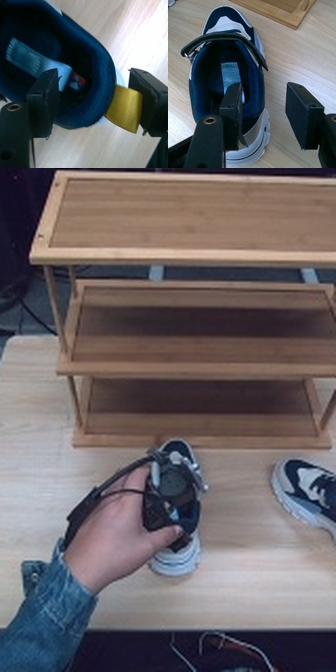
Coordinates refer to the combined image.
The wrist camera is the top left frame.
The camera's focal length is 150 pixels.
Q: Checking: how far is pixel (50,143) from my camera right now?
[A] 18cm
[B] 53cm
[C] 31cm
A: A
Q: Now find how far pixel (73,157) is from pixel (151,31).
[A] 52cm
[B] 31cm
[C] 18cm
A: C
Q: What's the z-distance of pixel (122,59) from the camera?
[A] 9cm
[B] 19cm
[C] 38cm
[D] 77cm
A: B
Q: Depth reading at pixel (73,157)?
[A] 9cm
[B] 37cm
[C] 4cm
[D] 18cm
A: D
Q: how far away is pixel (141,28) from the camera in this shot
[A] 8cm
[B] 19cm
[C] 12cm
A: B
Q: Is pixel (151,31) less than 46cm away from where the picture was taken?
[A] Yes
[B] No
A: A
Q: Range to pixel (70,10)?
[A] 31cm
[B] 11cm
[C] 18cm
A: C
